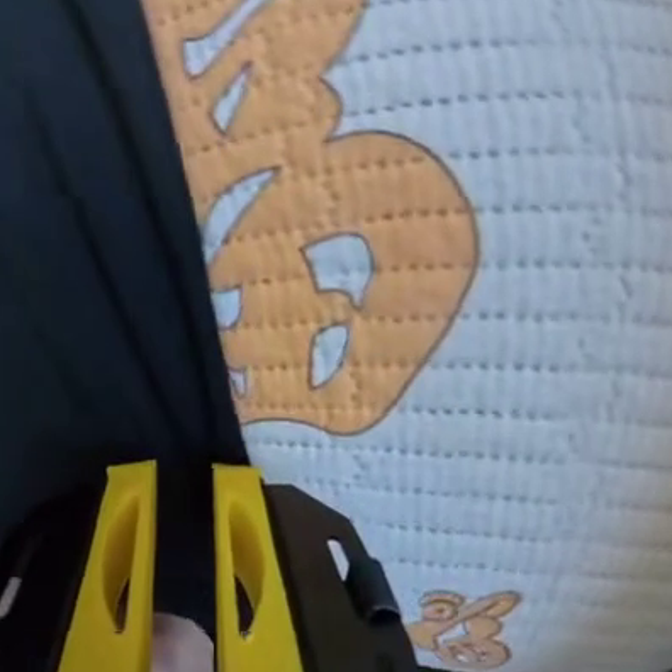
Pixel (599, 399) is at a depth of 11.4 cm.
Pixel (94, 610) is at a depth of 6.1 cm.
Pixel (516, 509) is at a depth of 12.7 cm.
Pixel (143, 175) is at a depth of 12.3 cm.
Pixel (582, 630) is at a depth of 13.3 cm.
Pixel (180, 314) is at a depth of 13.2 cm.
